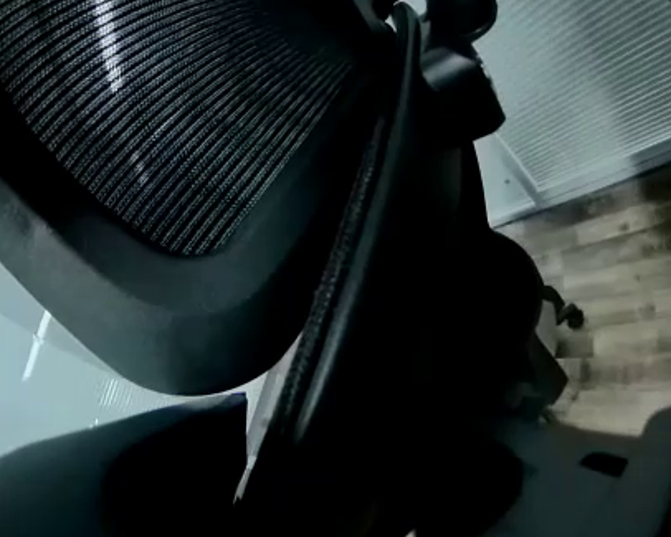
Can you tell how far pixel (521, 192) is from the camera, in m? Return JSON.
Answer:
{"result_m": 0.913}
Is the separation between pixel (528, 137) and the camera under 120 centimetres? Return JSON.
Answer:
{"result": true}
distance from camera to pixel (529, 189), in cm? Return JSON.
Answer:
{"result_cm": 88.6}
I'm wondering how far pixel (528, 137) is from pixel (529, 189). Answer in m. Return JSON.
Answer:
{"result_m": 0.243}
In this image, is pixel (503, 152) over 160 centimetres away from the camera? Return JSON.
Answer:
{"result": false}
